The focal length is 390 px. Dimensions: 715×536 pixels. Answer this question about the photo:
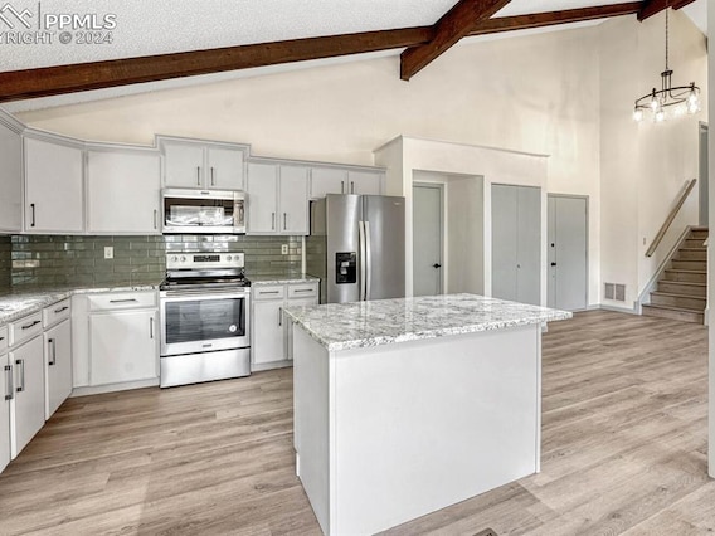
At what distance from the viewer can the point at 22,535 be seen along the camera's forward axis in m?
1.81

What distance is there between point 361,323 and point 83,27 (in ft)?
8.49

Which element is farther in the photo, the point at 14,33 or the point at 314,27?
the point at 314,27

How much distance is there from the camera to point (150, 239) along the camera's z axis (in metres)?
4.12

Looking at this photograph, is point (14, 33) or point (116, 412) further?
point (116, 412)

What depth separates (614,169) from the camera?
7056 millimetres

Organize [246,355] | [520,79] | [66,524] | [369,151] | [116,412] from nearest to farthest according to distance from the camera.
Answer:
[66,524] < [116,412] < [246,355] < [369,151] < [520,79]

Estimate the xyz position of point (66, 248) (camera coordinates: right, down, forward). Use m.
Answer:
(-2.81, -0.19, 3.80)

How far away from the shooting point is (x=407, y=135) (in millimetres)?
5236

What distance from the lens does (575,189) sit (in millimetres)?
7094

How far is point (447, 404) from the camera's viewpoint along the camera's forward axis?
1.93 metres

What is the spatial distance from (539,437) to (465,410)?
2.02 ft

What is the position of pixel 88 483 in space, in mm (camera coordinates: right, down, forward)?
(-1506, 1210, 2202)

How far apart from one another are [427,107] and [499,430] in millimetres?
4726

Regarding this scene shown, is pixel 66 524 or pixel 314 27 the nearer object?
pixel 66 524

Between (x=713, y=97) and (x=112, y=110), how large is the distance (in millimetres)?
4908

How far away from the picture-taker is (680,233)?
24.2 ft

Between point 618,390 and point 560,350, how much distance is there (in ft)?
4.05

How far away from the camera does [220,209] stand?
3.98 m

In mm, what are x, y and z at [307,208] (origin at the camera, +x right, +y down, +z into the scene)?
(-578, -696, 4549)

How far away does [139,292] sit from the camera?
352 centimetres

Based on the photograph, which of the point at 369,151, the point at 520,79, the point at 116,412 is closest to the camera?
the point at 116,412

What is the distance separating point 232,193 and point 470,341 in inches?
117
